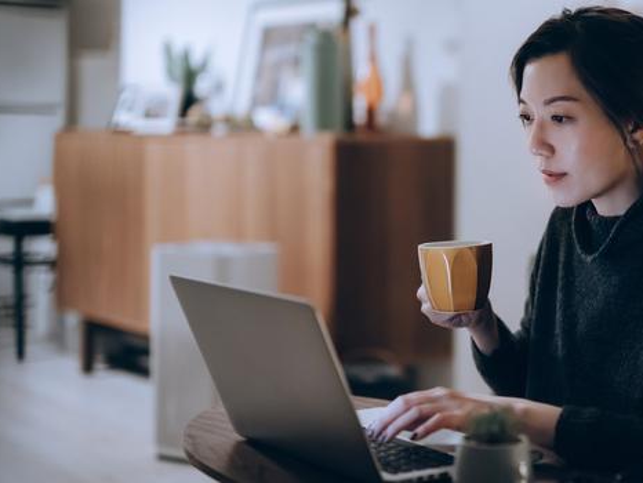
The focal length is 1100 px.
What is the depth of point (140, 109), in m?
4.793
